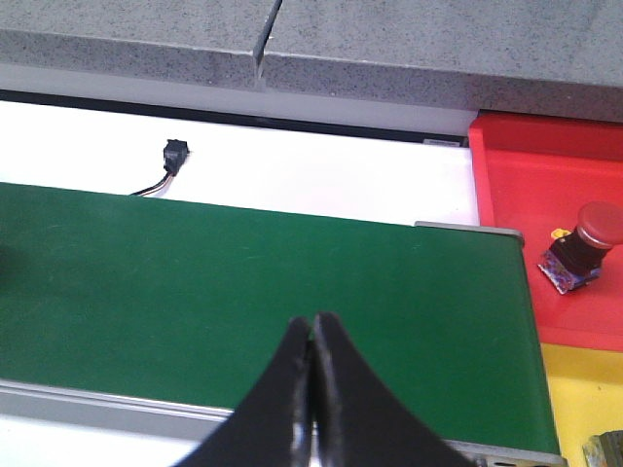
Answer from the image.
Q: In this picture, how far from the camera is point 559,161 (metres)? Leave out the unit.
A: 0.497
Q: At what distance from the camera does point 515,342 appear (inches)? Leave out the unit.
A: 11.7
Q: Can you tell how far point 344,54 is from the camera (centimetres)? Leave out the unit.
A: 45.2
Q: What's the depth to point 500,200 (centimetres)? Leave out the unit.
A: 46.5
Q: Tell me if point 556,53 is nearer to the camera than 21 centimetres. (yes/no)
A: No
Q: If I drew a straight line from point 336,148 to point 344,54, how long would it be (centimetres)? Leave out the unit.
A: 9.8
